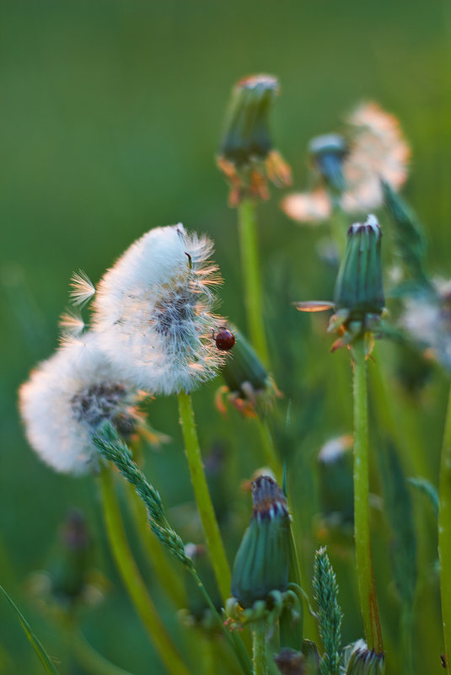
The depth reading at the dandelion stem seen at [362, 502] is 28cm.
